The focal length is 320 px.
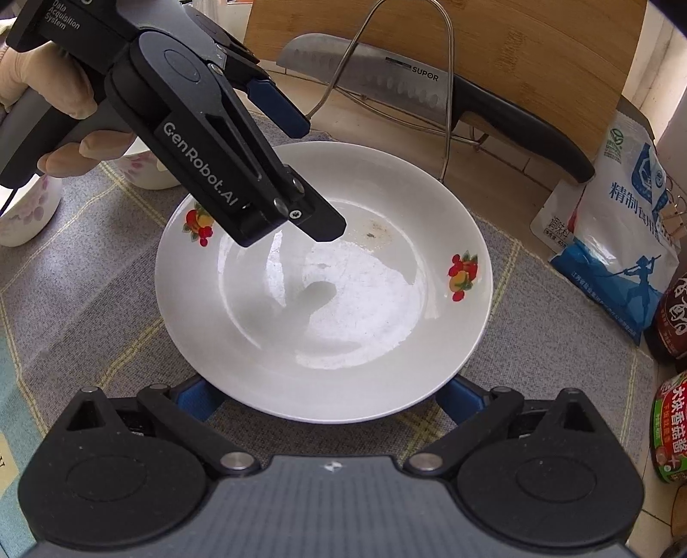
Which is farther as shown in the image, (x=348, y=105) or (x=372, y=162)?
(x=348, y=105)

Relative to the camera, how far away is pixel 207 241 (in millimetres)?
181

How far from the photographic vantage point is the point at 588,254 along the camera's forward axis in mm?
183

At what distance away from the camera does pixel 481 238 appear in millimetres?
170

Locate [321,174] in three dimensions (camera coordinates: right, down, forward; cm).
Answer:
(-0.7, -8.3, 21.0)

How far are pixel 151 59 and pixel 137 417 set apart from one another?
4.08 inches

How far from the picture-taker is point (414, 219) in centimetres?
20.0

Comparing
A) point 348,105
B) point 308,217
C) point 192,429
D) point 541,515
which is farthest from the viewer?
point 348,105

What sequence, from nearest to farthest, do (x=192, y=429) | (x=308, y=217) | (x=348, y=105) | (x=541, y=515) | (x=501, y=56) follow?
(x=541, y=515), (x=192, y=429), (x=308, y=217), (x=501, y=56), (x=348, y=105)

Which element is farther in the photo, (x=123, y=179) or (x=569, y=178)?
(x=123, y=179)

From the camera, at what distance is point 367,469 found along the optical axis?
2.14 inches

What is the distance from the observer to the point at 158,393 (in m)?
0.084

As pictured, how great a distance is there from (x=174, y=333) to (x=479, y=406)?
12.4 centimetres

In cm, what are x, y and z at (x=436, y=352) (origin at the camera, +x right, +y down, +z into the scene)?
(4.9, 2.7, 14.4)

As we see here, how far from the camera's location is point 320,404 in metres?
0.124

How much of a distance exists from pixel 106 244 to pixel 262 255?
126mm

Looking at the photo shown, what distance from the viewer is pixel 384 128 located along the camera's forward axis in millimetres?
285

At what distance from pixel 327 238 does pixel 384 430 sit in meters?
0.099

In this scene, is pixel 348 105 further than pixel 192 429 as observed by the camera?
Yes

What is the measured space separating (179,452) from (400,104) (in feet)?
0.907

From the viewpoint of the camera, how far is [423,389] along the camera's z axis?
124mm

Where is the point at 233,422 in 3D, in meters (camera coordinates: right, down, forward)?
(-0.047, 0.062, 0.142)

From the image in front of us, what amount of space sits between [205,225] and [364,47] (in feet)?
0.643
